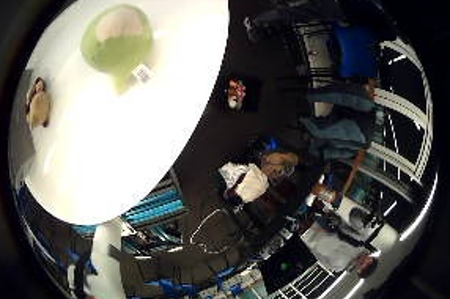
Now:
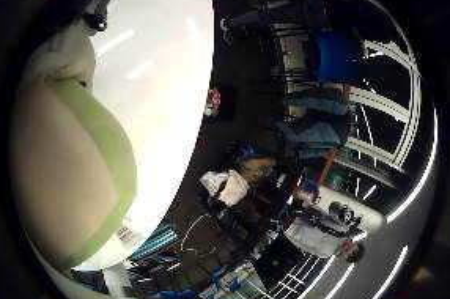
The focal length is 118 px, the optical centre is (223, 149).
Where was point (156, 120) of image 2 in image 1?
[178, 70]
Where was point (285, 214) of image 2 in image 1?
[303, 217]
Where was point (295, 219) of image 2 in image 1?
[312, 224]
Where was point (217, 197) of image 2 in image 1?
[234, 189]
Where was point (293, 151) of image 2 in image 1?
[318, 151]
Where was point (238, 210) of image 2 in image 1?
[254, 208]
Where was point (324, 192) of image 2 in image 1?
[347, 200]
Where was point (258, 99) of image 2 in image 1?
[284, 97]
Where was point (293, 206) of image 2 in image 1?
[312, 209]
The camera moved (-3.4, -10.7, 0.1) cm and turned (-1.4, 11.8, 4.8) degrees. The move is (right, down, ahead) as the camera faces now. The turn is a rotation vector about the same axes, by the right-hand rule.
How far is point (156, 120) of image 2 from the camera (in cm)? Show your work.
Match in image 1: (178, 70)
Lens distortion: too large to triangulate
Depth ~ 17.3 cm
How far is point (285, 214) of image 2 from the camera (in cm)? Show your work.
Match in image 1: (303, 217)
Lens distortion: too large to triangulate
Depth ~ 96.9 cm
